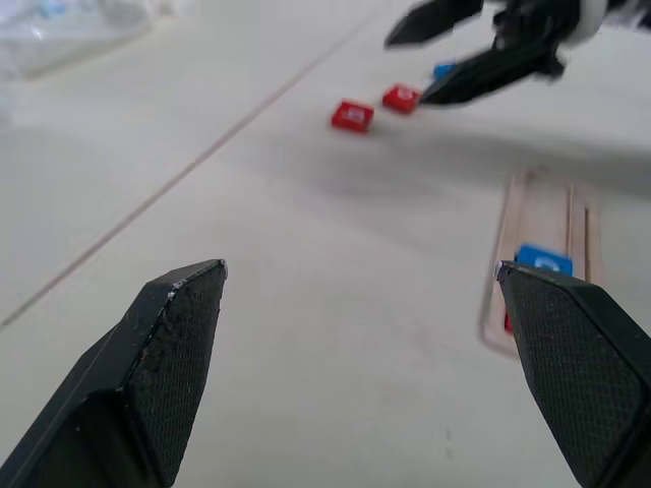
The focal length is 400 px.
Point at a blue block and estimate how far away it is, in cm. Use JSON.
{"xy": [530, 254], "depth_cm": 24.1}
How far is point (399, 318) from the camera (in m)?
0.213
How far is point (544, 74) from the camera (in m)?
0.240
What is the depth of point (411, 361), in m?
0.193
